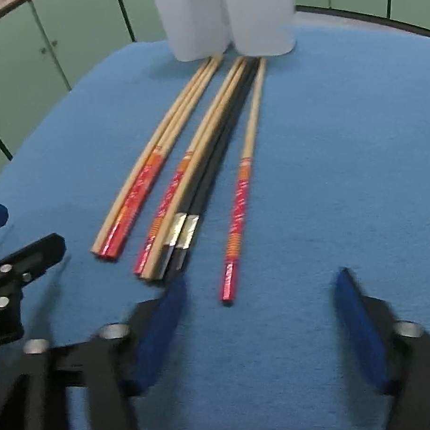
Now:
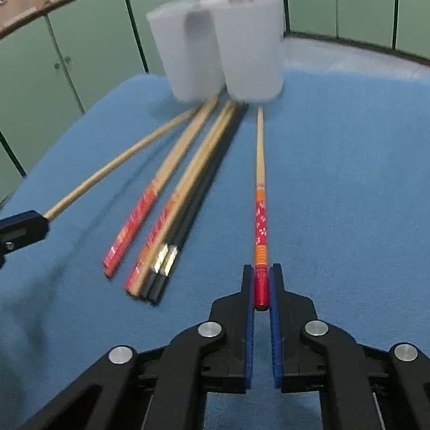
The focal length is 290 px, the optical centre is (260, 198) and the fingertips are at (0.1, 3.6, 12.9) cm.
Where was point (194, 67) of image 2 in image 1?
[197, 23]
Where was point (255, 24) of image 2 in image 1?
out of view
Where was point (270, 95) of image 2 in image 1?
[282, 50]
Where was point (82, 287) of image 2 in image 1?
[81, 273]
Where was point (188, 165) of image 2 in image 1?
[200, 122]
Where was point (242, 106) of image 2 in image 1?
[253, 61]
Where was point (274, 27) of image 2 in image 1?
out of view
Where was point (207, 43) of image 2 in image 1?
out of view
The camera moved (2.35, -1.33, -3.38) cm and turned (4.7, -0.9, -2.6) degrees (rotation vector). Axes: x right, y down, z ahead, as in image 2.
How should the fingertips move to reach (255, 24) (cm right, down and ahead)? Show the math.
Match in image 1: out of view, so can't triangulate
Depth ~ 25.2 cm
Right of the camera ~ -0.5 cm
Down from the camera ~ -17.3 cm
Offset = (right, down, depth) - fingertips = (-0.5, -17.3, 25.2) - (0.1, 3.6, 12.9) = (-0.6, -20.9, 12.3) cm
Between the fingers? no
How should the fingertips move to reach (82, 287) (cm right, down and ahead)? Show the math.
Match in image 1: (81, 273)
Lens distortion: too large to triangulate
Depth ~ 17.5 cm
Right of the camera ~ -13.1 cm
Down from the camera ~ 6.5 cm
Offset = (right, down, depth) - fingertips = (-13.1, 6.5, 17.5) - (0.1, 3.6, 12.9) = (-13.2, 2.9, 4.6) cm
Between the fingers? no
